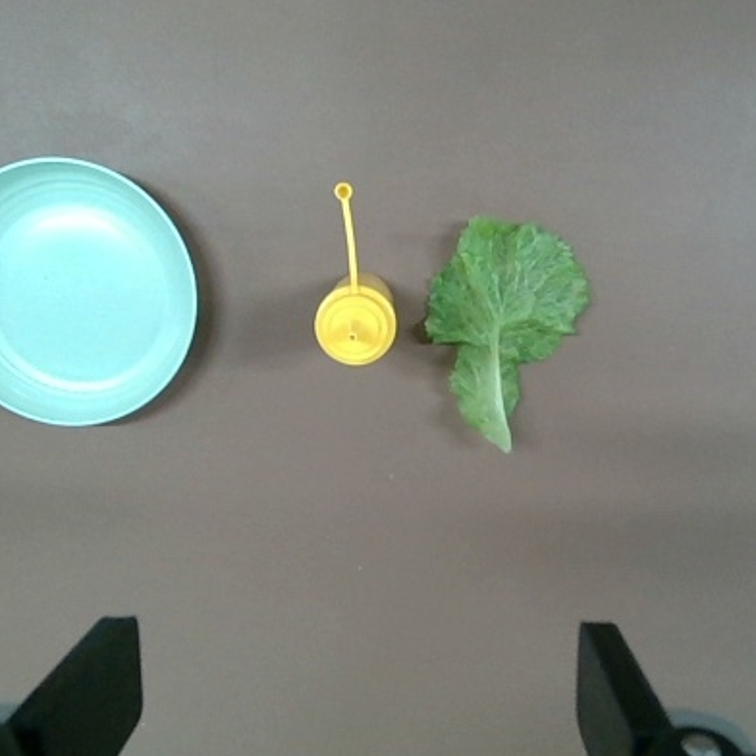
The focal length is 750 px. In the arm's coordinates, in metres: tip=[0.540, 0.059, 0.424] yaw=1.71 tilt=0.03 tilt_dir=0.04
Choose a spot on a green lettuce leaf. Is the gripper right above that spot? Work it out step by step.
Green lettuce leaf: pixel (512, 292)
Where the gripper would land: (398, 366)
Gap right in the picture ~ 0.087 m
Gap up in the picture ~ 0.058 m
Picture right, in the arm's axes = (cos(yaw), sin(yaw)) = (cos(1.71), sin(1.71)) = (-0.139, 0.990)
Picture up, in the arm's axes = (-sin(yaw), cos(yaw)) = (-0.990, -0.139)
Move = gap right * picture right + gap up * picture up = 0.087 * (-0.139, 0.990) + 0.058 * (-0.990, -0.139) = (-0.070, 0.078) m
Goal = tip + move = (0.540, 0.059) + (-0.070, 0.078) = (0.470, 0.137) m
Distance to move = sqrt((-0.070)**2 + 0.078**2) = 0.105 m
Lined up (within 0.02 m)? 0.105 >= 0.02, so no
